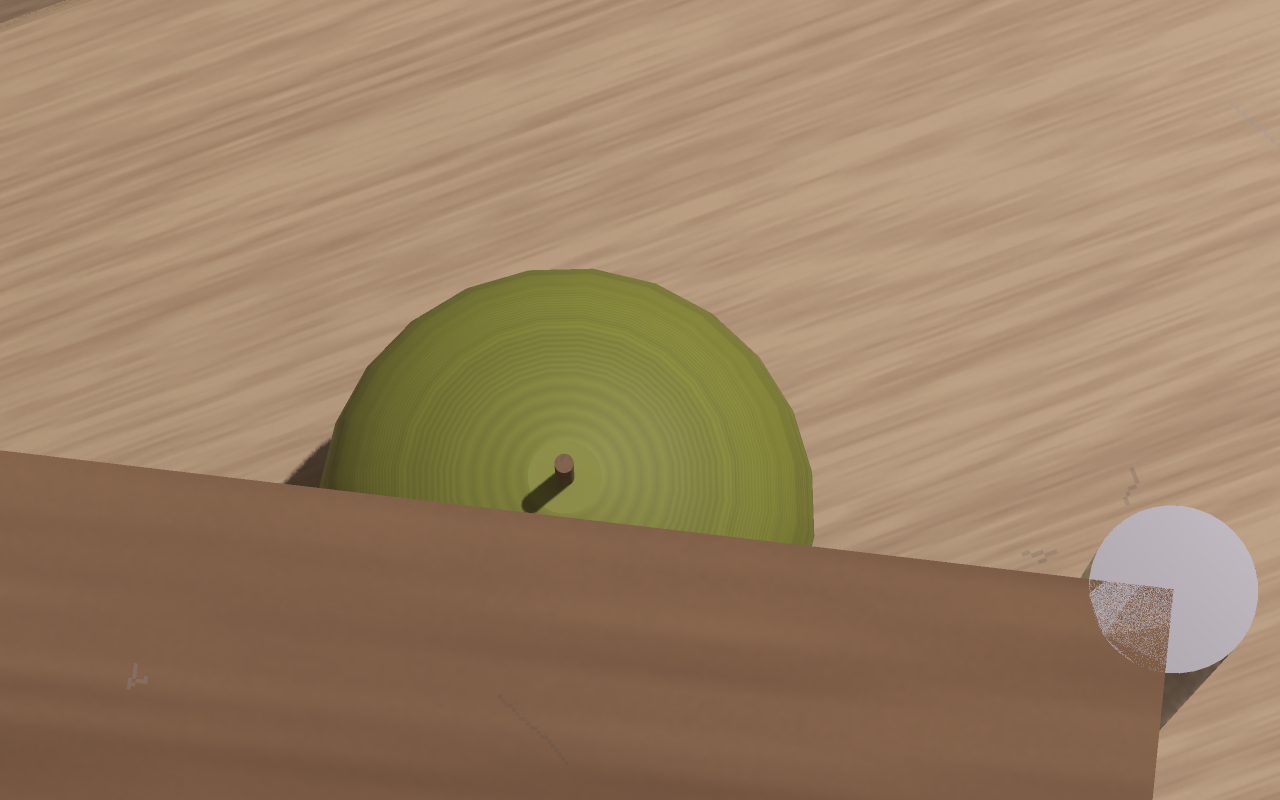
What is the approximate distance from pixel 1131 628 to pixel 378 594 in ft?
0.193

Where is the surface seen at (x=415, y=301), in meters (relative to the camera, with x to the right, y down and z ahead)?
(-0.032, -0.014, 0.708)

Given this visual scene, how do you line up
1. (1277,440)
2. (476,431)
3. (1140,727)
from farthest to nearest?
(1277,440) > (476,431) > (1140,727)

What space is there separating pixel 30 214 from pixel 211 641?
0.335 m

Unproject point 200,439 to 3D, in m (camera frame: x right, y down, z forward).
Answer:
(-0.063, 0.006, 0.704)

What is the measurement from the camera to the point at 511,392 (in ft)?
2.112

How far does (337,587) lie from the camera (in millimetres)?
383

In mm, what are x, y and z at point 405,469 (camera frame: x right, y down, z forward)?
(-31, 9, 646)

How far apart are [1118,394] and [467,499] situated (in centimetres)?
11.3

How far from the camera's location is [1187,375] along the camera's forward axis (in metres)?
0.706

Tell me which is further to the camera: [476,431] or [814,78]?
[814,78]

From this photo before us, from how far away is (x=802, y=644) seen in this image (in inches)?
15.06

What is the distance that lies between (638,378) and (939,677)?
266mm

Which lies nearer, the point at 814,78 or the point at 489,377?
the point at 489,377

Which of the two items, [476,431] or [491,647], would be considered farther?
[476,431]

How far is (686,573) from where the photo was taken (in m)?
0.384

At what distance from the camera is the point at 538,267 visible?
70.9 cm

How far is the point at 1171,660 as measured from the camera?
15.06 inches

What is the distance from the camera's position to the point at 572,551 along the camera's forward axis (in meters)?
0.384

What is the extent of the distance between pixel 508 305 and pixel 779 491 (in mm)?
44

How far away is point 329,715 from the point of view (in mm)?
381

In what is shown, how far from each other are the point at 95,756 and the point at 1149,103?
360mm

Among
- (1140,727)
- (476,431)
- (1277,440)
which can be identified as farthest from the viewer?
(1277,440)
